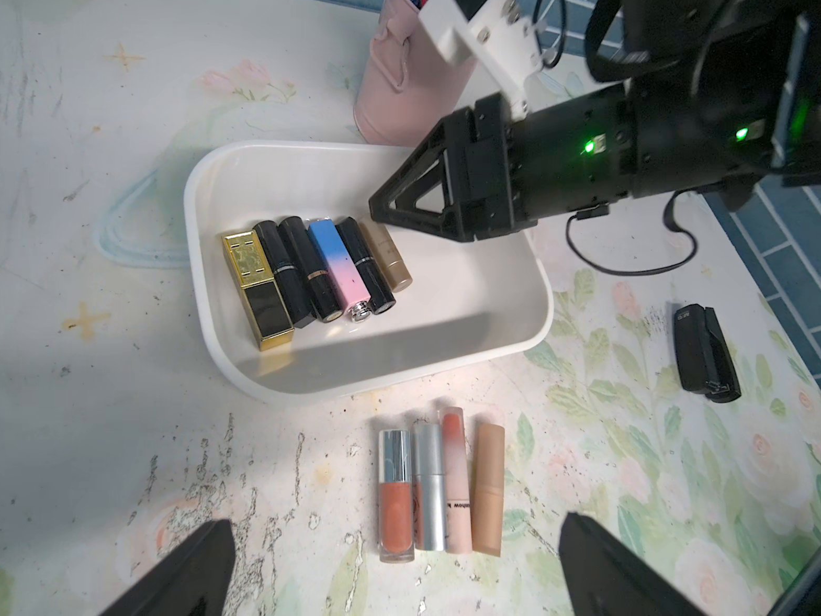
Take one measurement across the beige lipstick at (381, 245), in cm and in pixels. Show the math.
True size ≈ 6.4 cm
Opposite edges: (367, 217), (404, 289)
Size in the image = sqrt((404 - 367)^2 + (289 - 217)^2) = 81 px
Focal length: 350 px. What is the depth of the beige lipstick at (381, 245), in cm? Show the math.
Distance = focal length * true size / size in the image = 350 * 6.4 / 81 = 27.7 cm
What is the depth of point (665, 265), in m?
0.473
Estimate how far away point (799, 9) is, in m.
0.119
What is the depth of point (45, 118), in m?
0.252
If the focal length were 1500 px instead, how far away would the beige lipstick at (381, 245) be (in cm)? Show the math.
Distance = focal length * true size / size in the image = 1500 * 6.4 / 81 = 118.5 cm
